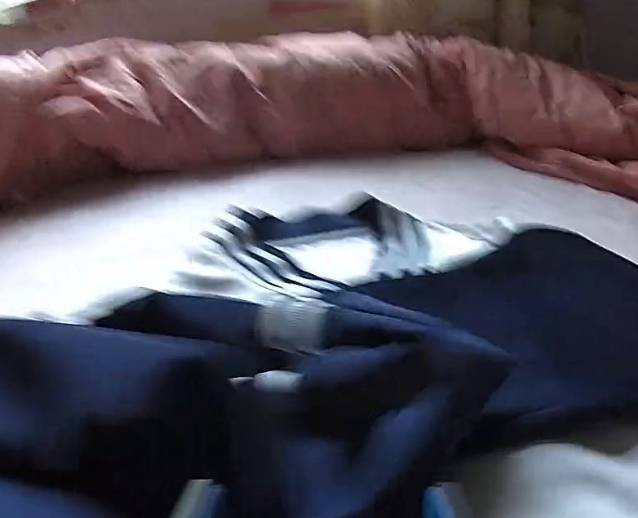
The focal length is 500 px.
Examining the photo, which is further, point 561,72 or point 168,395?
point 561,72

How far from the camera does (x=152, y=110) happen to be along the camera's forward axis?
68.3 centimetres

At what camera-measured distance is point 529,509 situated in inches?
5.91

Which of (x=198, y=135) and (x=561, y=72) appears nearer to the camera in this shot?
(x=198, y=135)

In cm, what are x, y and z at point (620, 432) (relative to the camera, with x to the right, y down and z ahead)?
(13.8, 7.2, 18.9)

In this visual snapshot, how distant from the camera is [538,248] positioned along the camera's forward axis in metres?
0.366

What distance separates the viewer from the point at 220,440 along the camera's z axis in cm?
15.5

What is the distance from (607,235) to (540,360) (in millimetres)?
327

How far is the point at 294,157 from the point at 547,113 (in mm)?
413

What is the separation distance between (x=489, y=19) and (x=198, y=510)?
1.108 meters

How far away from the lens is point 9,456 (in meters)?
0.152

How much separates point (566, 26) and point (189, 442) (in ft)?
3.973

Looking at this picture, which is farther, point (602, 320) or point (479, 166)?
point (479, 166)

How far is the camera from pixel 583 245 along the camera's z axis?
14.75 inches

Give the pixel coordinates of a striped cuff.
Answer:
(289,325)

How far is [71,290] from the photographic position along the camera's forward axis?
376mm

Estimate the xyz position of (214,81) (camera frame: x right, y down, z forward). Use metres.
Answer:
(-0.154, -0.274, 0.717)

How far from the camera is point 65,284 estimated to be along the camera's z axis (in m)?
0.389
